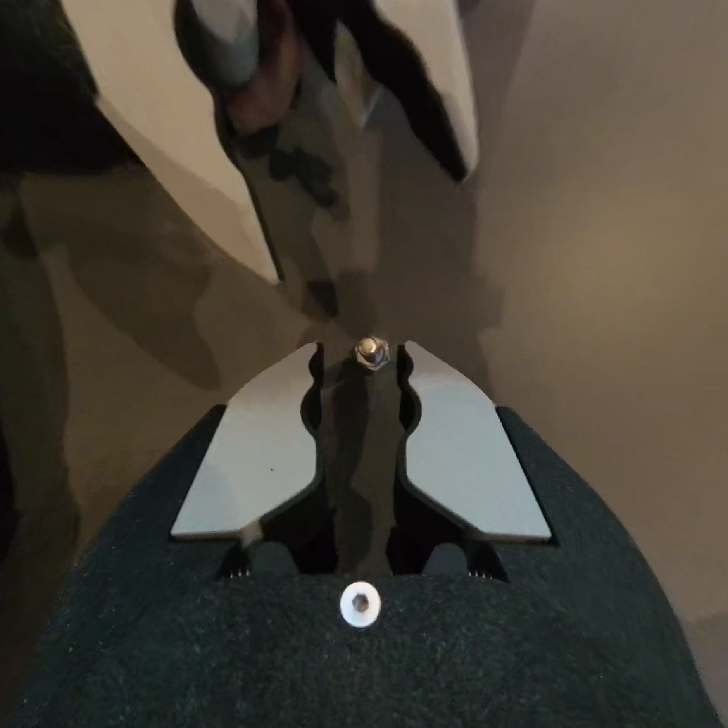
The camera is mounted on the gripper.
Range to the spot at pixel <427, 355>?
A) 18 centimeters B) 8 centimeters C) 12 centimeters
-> C)
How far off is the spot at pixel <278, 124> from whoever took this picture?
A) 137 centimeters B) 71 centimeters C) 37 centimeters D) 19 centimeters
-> D)
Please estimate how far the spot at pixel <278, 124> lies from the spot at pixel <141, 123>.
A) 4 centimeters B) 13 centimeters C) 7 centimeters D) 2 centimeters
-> B)
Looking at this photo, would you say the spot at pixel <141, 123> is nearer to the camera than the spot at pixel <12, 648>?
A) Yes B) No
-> A)
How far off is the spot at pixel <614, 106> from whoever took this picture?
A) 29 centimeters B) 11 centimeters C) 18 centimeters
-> C)
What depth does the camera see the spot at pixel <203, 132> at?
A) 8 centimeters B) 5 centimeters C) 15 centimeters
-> A)
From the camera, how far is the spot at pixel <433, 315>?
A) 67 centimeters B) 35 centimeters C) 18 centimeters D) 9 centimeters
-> C)
